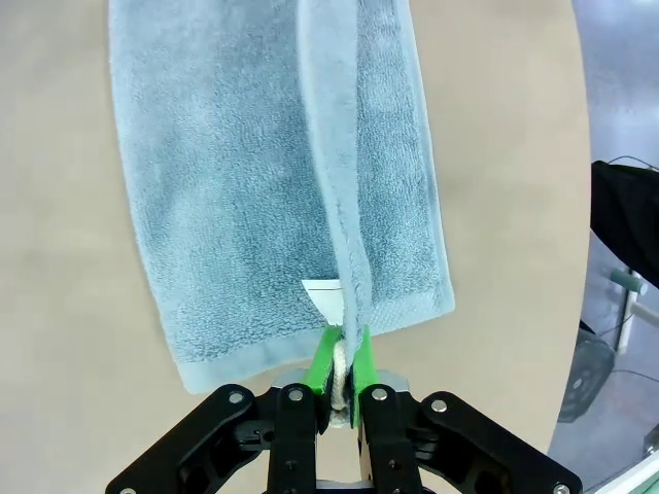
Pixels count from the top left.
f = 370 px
- farther from viewpoint pixel [38, 51] vs pixel [583, 400]: Pixel [583, 400]
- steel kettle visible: No
- the towel @ [238, 175] depth: 7 inches
